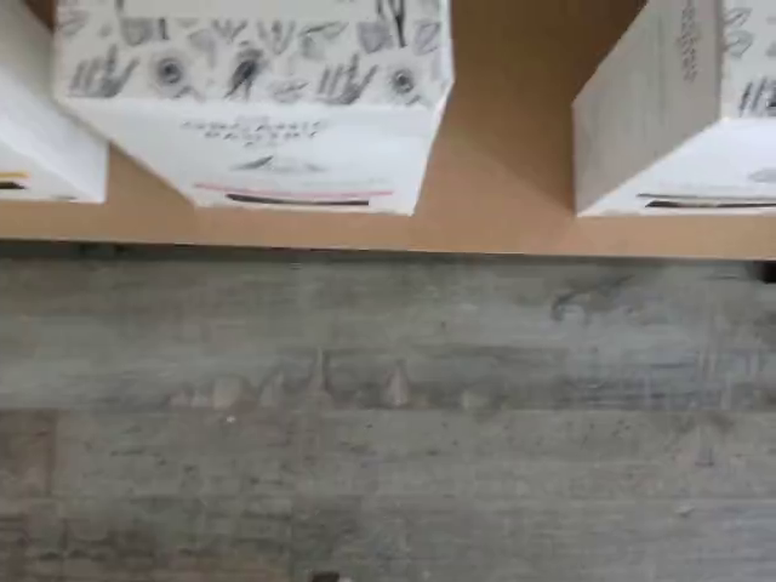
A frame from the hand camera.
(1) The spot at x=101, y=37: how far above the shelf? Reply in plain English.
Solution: Measured up from the shelf, the spot at x=101, y=37 is at 18.3 centimeters.
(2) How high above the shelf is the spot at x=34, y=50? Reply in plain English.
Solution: Measured up from the shelf, the spot at x=34, y=50 is at 9.9 centimeters.
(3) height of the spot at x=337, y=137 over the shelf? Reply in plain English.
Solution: Measured up from the shelf, the spot at x=337, y=137 is at 15.0 centimeters.
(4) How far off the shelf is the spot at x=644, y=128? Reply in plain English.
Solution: The spot at x=644, y=128 is 11.6 centimeters above the shelf.
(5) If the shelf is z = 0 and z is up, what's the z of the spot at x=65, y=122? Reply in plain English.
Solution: The spot at x=65, y=122 is 5.9 centimeters above the shelf.
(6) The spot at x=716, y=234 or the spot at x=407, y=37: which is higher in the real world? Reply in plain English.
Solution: The one that's higher is the spot at x=407, y=37.
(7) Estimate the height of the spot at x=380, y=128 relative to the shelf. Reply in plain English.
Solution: Measured up from the shelf, the spot at x=380, y=128 is at 16.0 centimeters.
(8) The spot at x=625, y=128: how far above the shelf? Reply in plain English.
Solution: Relative to the shelf, the height of the spot at x=625, y=128 is 9.4 centimeters.
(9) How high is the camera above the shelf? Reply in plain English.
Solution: The camera is 40.5 centimeters above the shelf.
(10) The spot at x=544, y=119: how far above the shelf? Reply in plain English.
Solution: Relative to the shelf, the height of the spot at x=544, y=119 is 0.0 centimeters.
